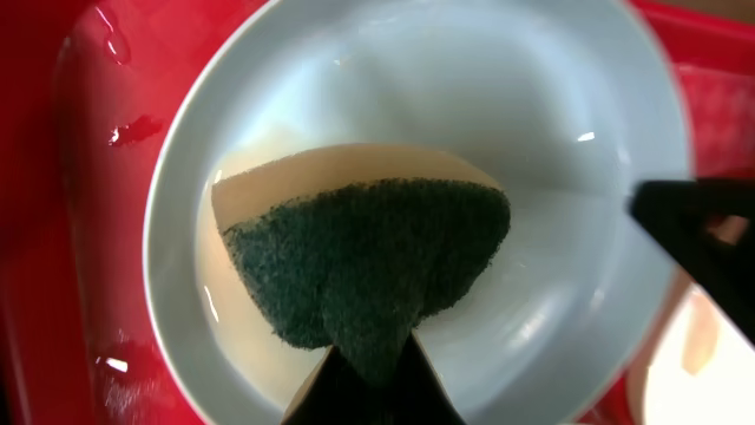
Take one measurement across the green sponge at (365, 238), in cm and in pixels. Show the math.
Real size ~ 4.0 cm
Edge pixels: (281, 336), (418, 178)
Size in the image = sqrt((418 - 281)**2 + (336 - 178)**2) = 209 px
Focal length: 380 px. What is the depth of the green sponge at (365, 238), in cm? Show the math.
Depth = focal length * real size / size in the image = 380 * 4.0 / 209 = 7.3 cm
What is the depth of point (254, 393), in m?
0.141
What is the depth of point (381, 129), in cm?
13.2
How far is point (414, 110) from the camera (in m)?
0.134
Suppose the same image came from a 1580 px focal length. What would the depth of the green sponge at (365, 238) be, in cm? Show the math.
Depth = focal length * real size / size in the image = 1580 * 4.0 / 209 = 30.2 cm
